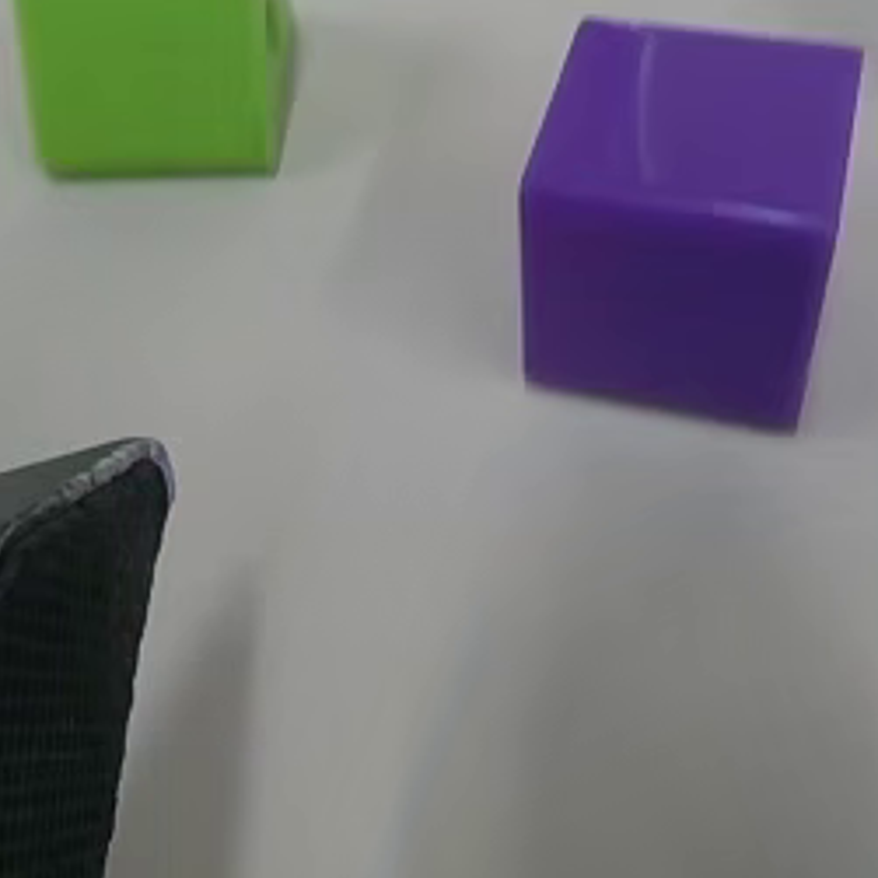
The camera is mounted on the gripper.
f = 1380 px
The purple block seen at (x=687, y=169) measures 2.8 centimetres across.
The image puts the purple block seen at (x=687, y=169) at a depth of 12.4 centimetres.
